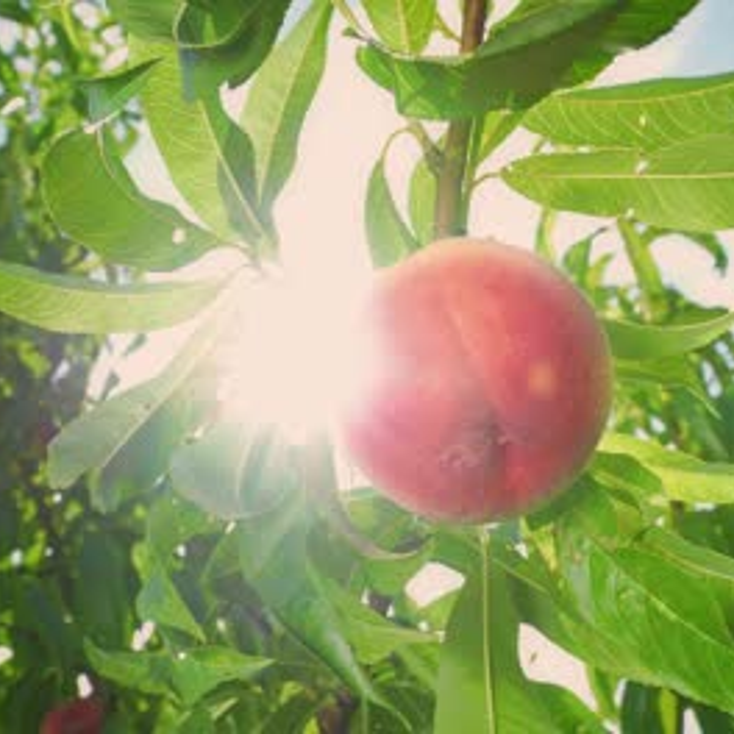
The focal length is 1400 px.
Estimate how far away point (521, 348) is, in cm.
35.7
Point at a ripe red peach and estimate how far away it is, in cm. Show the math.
Location: (476, 382)
Opposite edges: (451, 521), (501, 246)
Span in pixels = sqrt((501 - 451)^2 + (521 - 246)^2) = 280 px
Actual span ≈ 7.2 cm
Depth = focal length * actual span / span in pixels = 1400 * 7.2 / 280 = 36.0 cm
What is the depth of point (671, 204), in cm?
39.0
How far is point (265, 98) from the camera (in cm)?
38.9
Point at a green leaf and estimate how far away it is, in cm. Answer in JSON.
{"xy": [704, 182], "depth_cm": 38.0}
